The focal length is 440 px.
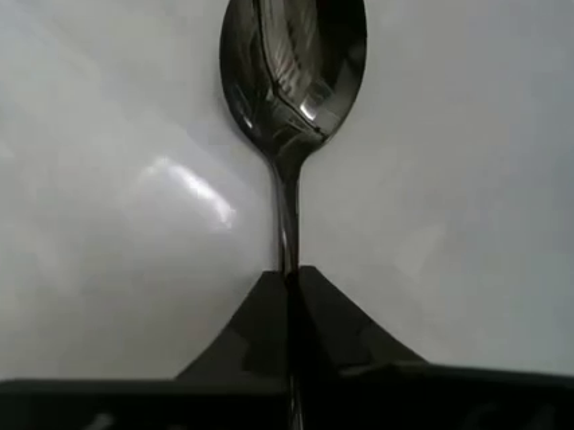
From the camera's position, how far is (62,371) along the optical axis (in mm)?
81

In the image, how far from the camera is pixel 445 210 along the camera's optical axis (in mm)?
102

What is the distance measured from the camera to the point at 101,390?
0.033 metres

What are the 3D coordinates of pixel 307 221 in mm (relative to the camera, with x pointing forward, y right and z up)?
(96, 4, -1)

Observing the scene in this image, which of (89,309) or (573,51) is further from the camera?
(573,51)

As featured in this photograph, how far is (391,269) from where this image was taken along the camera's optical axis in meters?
0.098

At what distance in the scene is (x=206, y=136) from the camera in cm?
9.2

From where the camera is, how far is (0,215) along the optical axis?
0.267ft

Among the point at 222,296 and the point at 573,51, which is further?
the point at 573,51

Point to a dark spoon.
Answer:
[292,57]

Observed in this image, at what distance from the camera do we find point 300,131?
96mm

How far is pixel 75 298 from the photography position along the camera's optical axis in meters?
0.083

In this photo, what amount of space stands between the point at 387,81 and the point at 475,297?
5.2cm

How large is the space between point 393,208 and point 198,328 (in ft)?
0.163

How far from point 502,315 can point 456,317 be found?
1.1 cm

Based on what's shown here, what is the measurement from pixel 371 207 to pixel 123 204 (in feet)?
0.176

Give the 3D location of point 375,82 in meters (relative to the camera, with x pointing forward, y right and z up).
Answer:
(0.102, 0.020, 0.030)
